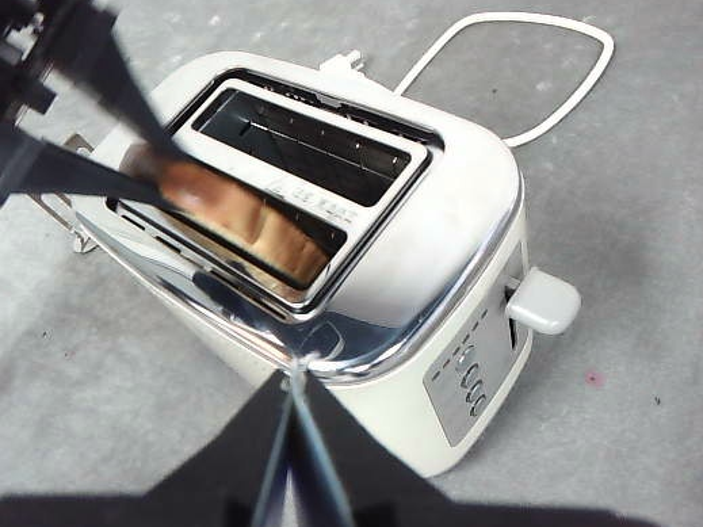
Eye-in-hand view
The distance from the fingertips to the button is 7.5 inches.
